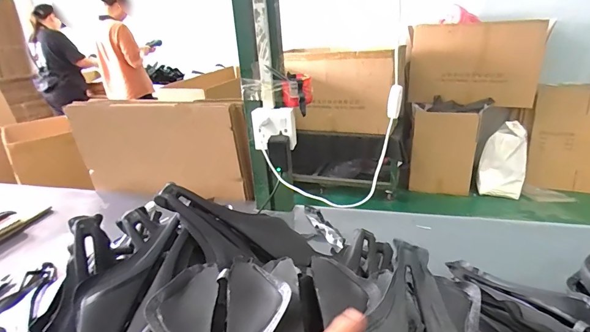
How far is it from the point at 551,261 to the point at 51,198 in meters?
1.250

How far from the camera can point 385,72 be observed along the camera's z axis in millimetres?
2489

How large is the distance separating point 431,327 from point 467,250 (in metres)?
0.388

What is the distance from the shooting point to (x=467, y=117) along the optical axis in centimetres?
257.9

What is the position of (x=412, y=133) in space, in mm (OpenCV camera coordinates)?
(940, -263, 2828)

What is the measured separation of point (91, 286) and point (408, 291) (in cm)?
39.8

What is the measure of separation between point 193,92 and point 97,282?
170.1 centimetres

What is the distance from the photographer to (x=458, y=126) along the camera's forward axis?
2.613 metres

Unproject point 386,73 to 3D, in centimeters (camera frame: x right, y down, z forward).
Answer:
(64.6, -65.0, 249.0)

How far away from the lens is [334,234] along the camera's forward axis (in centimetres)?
77.7

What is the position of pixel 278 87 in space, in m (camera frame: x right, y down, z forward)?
(-0.037, -0.174, 0.780)

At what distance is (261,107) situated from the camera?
2.632 ft

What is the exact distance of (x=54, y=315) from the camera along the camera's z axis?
18.23 inches

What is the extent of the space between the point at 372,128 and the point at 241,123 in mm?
1785

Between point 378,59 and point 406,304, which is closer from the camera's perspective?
point 406,304

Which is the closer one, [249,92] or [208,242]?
[208,242]

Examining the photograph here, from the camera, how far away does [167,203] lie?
510 mm

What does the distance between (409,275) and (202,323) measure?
239 mm

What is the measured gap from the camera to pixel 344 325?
10.79 inches

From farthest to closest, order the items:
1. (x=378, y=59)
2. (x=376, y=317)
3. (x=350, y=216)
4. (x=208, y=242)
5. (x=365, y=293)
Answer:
(x=378, y=59) > (x=350, y=216) > (x=208, y=242) > (x=365, y=293) > (x=376, y=317)

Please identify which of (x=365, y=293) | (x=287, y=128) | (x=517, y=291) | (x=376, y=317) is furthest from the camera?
(x=287, y=128)

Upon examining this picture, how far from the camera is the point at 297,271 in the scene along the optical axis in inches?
17.22
